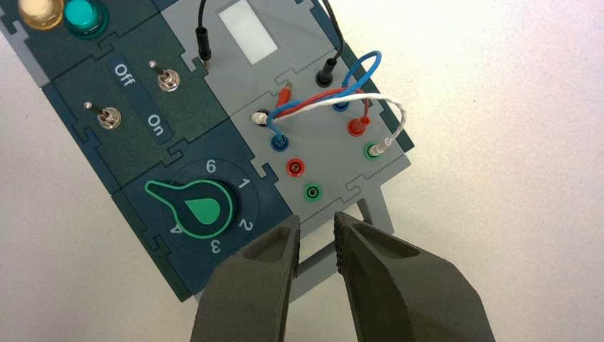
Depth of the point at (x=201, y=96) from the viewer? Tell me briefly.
Around 24 cm.

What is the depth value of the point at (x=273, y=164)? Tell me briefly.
Its depth is about 23 cm.

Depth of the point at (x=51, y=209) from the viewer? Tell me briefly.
Approximately 31 cm.

